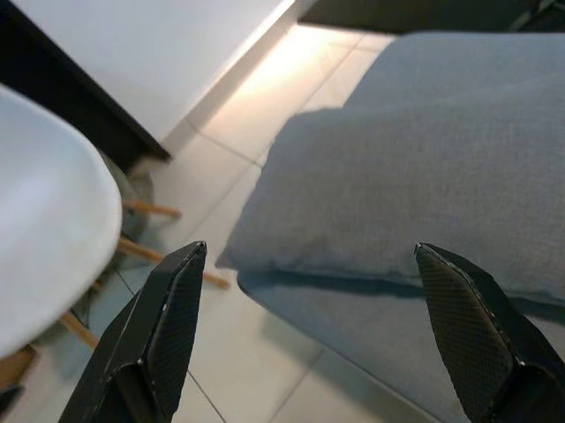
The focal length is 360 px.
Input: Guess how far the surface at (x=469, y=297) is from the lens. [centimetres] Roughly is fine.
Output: 8 cm
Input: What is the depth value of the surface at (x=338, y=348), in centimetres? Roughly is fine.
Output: 43 cm
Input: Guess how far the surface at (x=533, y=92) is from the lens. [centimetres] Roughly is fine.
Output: 37 cm
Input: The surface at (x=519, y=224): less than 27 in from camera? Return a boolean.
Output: True
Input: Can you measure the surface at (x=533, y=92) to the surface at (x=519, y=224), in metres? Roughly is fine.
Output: 0.16 m
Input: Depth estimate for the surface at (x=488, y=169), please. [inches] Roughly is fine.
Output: 13 in
